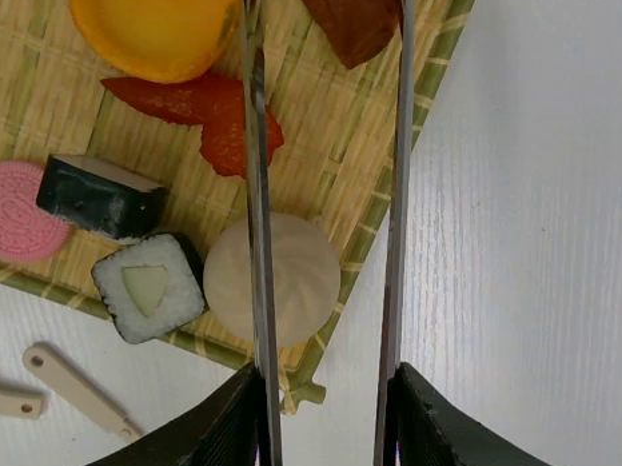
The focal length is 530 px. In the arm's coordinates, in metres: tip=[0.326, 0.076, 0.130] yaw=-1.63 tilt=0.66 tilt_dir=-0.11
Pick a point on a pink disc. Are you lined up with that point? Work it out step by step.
Pink disc: at (16, 233)
Spot straight below the gripper: (321, 308)
Offset right in the picture ~ -0.134 m
Offset up in the picture ~ 0.029 m
Picture right, in the arm's axes = (cos(yaw), sin(yaw)) = (cos(-1.63), sin(-1.63)) = (-0.059, -0.998)
Picture up, in the arm's axes = (-sin(yaw), cos(yaw)) = (0.998, -0.059)
Move = offset right * picture right + offset up * picture up = -0.134 * (-0.059, -0.998) + 0.029 * (0.998, -0.059) = (0.037, 0.132) m
New position = tip + move = (0.326, 0.076) + (0.037, 0.132) = (0.363, 0.208) m
Length of the move = sqrt(0.037**2 + 0.132**2) = 0.137 m
Lined up (within 0.02 m)? 0.137 >= 0.02, so no
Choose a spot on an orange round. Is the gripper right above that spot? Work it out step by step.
Orange round: at (162, 27)
Spot straight below the gripper: (321, 308)
Offset right in the picture ~ -0.062 m
Offset up in the picture ~ 0.110 m
Picture right, in the arm's axes = (cos(yaw), sin(yaw)) = (cos(-1.63), sin(-1.63)) = (-0.059, -0.998)
Picture up, in the arm's axes = (-sin(yaw), cos(yaw)) = (0.998, -0.059)
Move = offset right * picture right + offset up * picture up = -0.062 * (-0.059, -0.998) + 0.110 * (0.998, -0.059) = (0.113, 0.055) m
New position = tip + move = (0.326, 0.076) + (0.113, 0.055) = (0.439, 0.131) m
Length of the move = sqrt(0.113**2 + 0.055**2) = 0.126 m
Lined up (within 0.02 m)? 0.126 >= 0.02, so no
